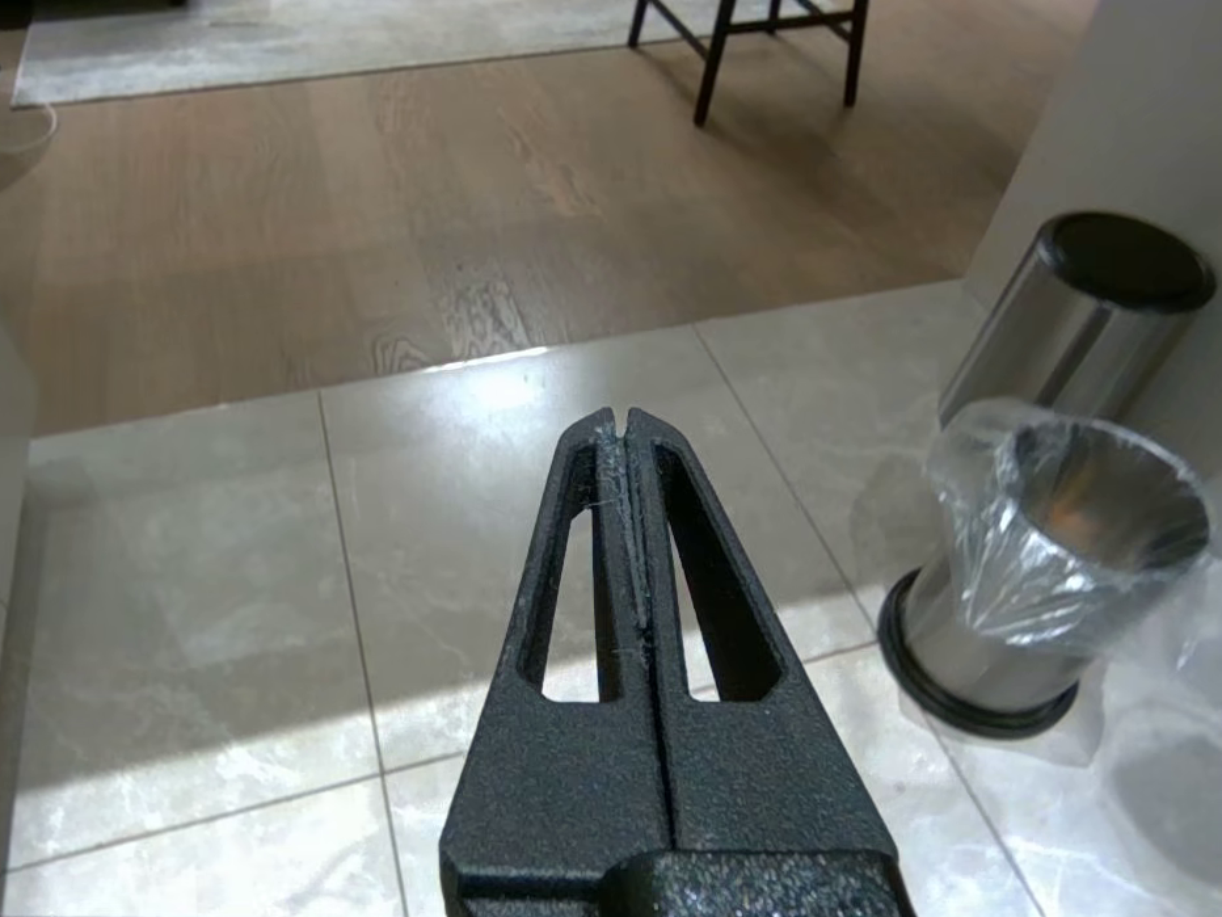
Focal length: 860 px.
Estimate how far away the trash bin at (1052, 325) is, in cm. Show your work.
Physical size ≈ 19.5 cm
Endpoints: (1002, 296), (1143, 379)
Size in pixels = √((1143 - 1002)² + (379 - 296)²) = 164 px
Depth = focal length · physical size / size in pixels = 860 · 19.5 / 164 = 102.3 cm
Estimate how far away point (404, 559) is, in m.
1.12
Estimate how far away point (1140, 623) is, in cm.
75.3
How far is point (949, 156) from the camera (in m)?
1.85
